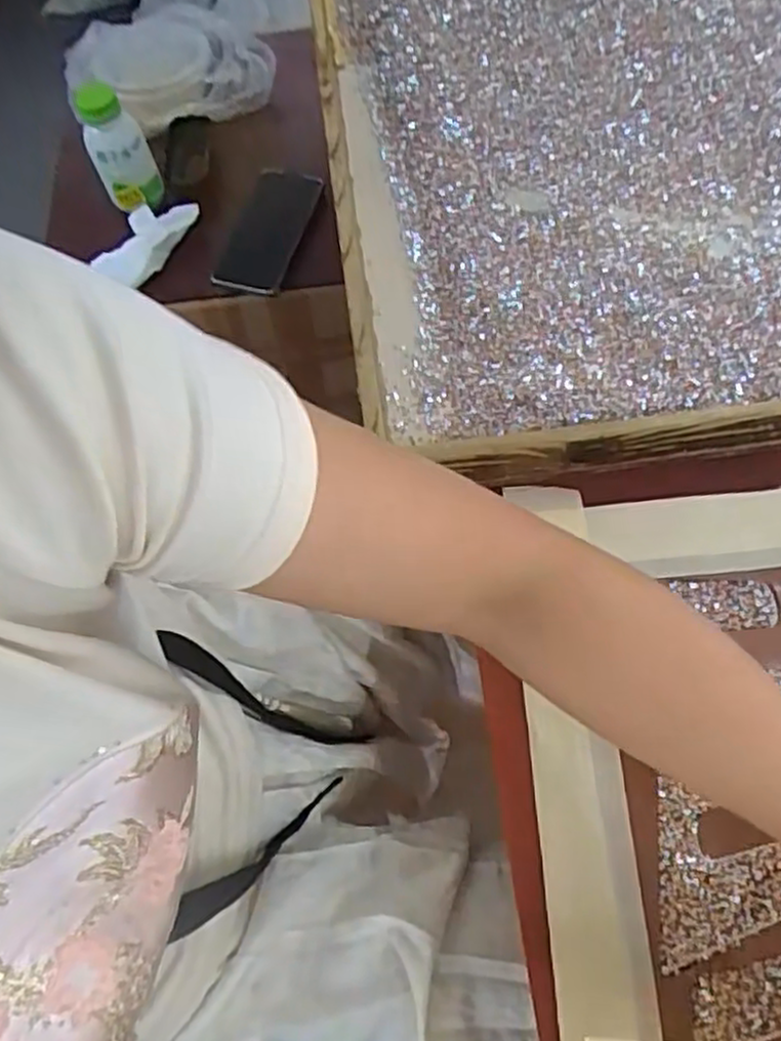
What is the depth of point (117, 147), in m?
0.739
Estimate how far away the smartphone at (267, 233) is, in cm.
82.8
